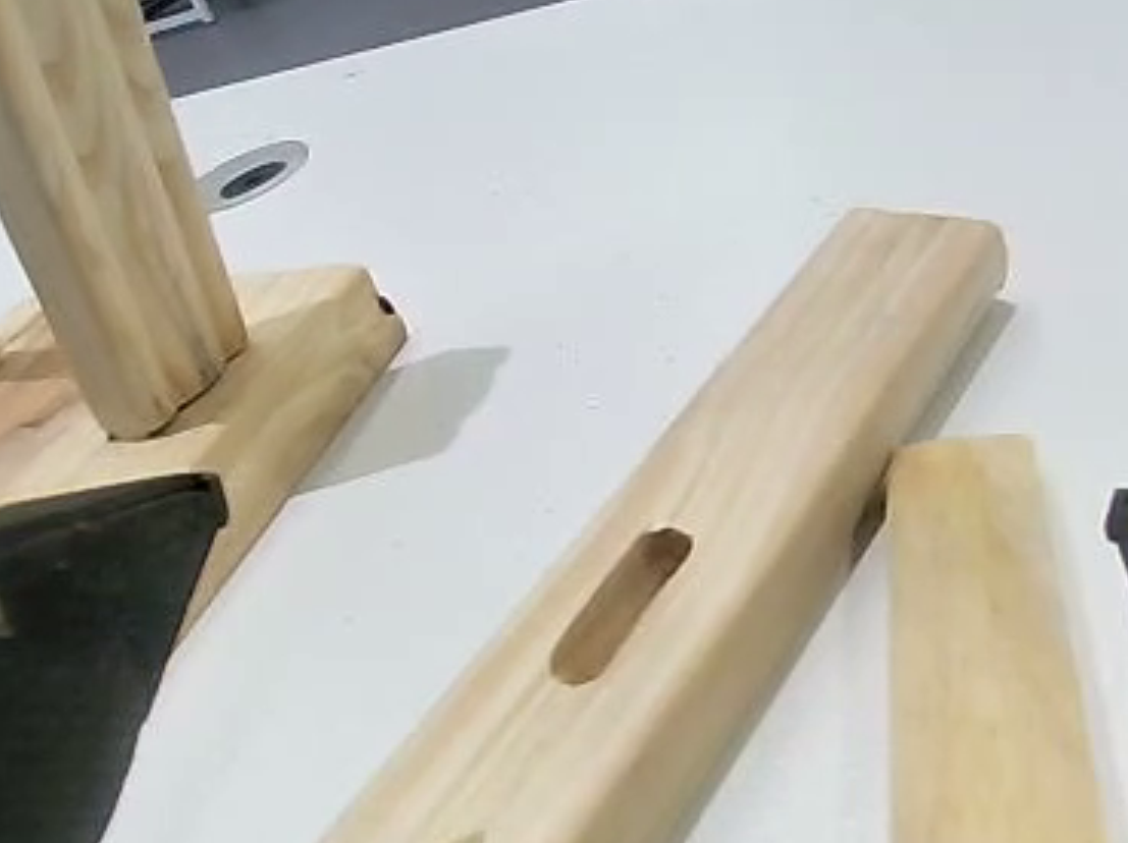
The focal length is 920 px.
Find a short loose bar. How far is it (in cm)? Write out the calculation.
Pixel: (1001, 762)
Edge pixels: (892, 787), (1097, 779)
Size in pixels = √((1097 − 892)² + (787 − 779)²) = 205 px
True size ≈ 2.5 cm
Distance from the camera = focal length × true size / size in pixels = 920 × 2.5 / 205 = 11.2 cm
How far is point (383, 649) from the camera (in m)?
0.179
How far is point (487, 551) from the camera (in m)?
0.191
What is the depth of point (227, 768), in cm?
16.7
